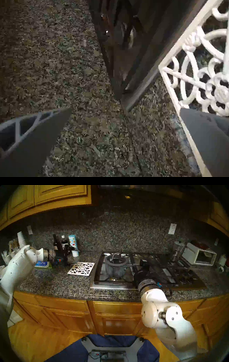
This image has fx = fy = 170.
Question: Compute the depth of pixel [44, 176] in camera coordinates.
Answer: I'd say 0.414 m.

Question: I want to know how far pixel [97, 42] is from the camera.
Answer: Its depth is about 0.651 m.

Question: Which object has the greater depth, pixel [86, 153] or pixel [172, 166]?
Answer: Pixel [86, 153] lies farther out.

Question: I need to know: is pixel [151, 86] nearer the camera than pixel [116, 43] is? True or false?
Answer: true

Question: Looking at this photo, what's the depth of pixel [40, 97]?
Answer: I'd estimate 0.506 m.

